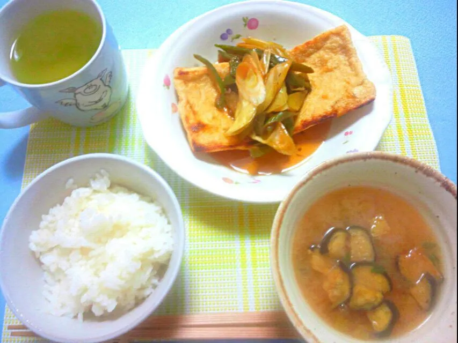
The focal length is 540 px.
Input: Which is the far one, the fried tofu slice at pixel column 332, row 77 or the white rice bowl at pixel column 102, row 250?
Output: the fried tofu slice
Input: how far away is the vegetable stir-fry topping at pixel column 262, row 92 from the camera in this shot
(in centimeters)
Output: 38.4 centimeters
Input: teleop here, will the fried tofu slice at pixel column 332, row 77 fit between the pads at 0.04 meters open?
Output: nope
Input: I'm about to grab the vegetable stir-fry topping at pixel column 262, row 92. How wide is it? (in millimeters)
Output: 74 millimeters
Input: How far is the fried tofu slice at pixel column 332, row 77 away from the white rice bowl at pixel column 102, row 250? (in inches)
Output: 8.2 inches
